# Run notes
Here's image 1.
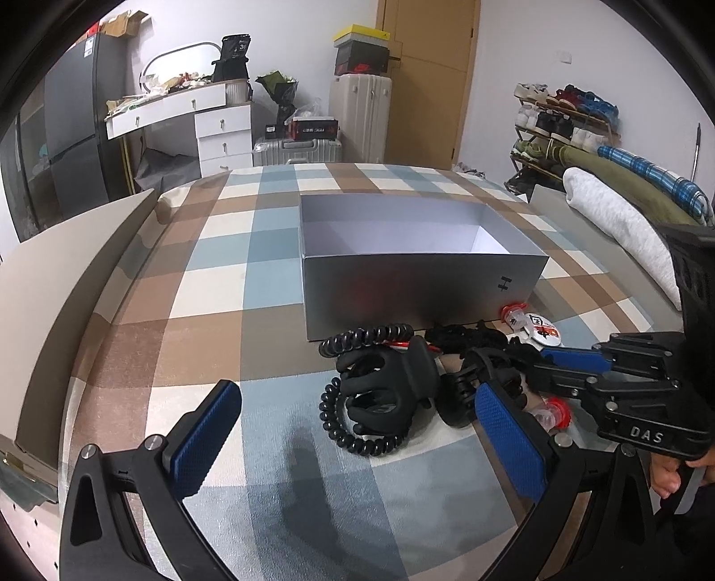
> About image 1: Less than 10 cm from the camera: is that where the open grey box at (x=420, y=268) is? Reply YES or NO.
NO.
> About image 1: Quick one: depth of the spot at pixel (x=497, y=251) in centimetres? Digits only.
23.8
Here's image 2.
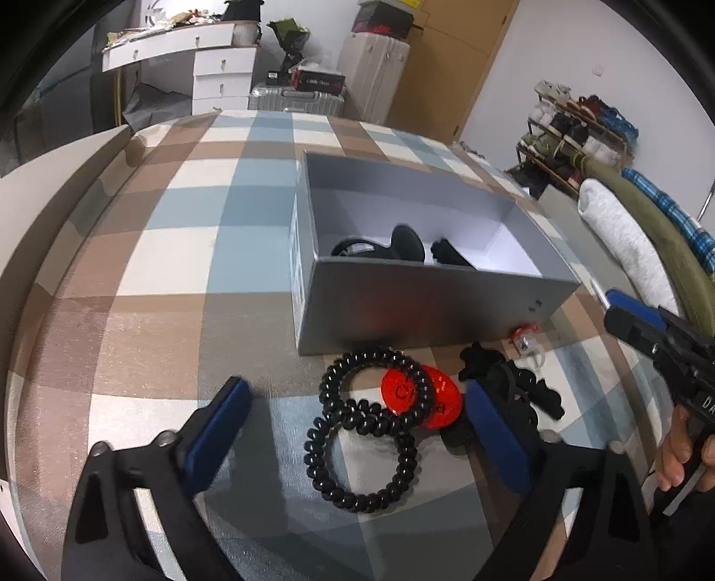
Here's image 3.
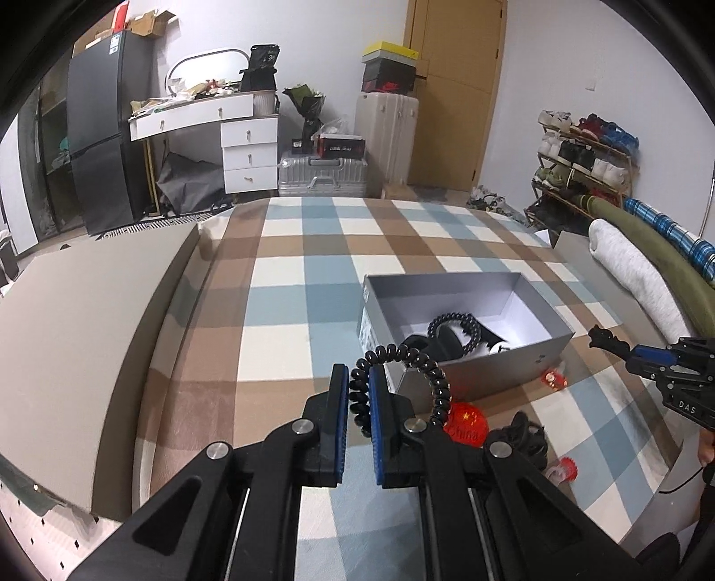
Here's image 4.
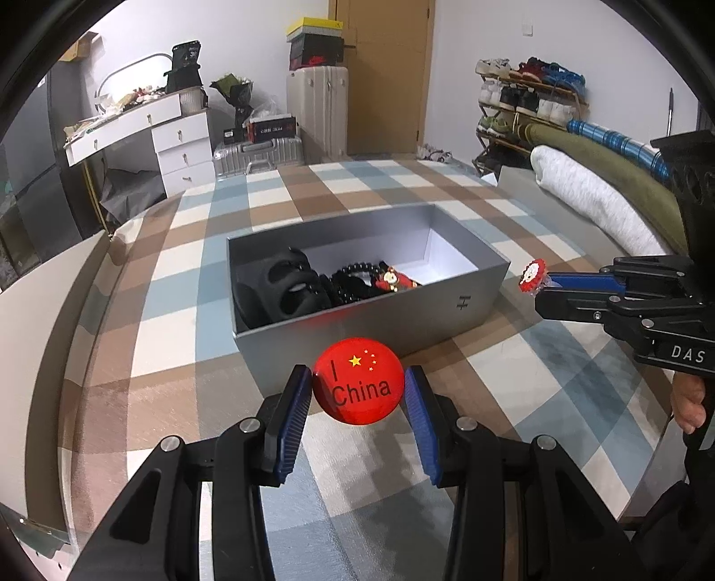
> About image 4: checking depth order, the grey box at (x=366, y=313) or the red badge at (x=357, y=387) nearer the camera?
red badge
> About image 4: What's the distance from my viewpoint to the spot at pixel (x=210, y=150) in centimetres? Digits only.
124.4
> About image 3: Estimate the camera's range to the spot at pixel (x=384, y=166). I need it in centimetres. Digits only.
154.9
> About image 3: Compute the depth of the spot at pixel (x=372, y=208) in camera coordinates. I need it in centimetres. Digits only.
52.6
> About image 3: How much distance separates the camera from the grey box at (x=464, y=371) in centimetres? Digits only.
17.5
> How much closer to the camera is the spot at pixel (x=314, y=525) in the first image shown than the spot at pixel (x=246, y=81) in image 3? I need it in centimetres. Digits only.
100.3
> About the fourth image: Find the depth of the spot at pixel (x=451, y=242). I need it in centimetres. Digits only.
23.2
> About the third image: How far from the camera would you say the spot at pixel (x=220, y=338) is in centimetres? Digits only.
23.7
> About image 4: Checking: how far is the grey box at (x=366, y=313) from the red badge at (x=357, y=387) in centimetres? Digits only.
4.2
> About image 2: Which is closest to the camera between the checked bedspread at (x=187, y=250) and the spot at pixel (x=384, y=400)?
spot at pixel (x=384, y=400)
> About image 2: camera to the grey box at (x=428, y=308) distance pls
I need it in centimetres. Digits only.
12.4
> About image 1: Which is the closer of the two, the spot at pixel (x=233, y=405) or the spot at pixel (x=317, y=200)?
spot at pixel (x=233, y=405)
